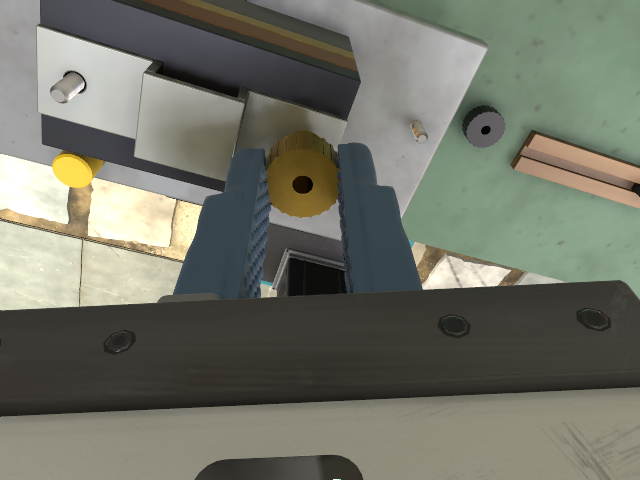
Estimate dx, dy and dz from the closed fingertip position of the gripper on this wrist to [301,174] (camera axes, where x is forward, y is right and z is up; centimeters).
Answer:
(-0.9, 0.0, -0.2)

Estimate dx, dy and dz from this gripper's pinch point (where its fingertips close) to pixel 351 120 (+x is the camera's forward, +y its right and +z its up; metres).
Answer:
(0.076, 0.021, 0.036)

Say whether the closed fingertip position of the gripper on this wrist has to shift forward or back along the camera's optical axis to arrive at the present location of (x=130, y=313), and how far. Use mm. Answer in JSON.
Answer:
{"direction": "back", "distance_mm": 85}

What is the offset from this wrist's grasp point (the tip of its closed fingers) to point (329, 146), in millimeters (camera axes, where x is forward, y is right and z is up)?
(-4, 9, 8)

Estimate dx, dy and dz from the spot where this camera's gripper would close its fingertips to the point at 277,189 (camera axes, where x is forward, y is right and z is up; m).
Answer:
(-0.006, -0.008, -0.006)

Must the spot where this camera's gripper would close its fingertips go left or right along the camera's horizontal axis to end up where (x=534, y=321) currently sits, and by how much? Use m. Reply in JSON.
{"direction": "right", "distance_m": 0.038}

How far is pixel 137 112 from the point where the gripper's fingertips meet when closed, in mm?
62

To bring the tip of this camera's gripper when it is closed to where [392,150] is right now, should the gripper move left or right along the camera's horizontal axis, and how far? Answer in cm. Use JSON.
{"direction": "right", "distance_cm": 4.3}

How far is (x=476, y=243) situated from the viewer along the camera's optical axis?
1.345 feet

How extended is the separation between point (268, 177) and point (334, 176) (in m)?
0.02

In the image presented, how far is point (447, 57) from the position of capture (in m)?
0.22

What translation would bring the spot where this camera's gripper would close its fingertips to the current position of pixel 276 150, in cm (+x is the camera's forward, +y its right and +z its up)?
(-0.9, -0.8, 0.6)

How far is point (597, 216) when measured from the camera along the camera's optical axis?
1.298 feet

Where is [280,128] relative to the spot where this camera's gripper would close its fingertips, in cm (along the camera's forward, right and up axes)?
(0.9, -0.8, 1.7)

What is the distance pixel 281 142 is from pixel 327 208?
0.03 meters

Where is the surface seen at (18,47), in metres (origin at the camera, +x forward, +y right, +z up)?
(0.215, -0.135, 0.086)

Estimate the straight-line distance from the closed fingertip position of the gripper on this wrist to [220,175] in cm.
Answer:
3.0

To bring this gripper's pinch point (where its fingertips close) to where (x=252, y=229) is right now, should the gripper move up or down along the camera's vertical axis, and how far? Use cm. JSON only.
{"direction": "down", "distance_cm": 2.0}

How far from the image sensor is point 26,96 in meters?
0.23

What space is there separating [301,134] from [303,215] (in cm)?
2.7
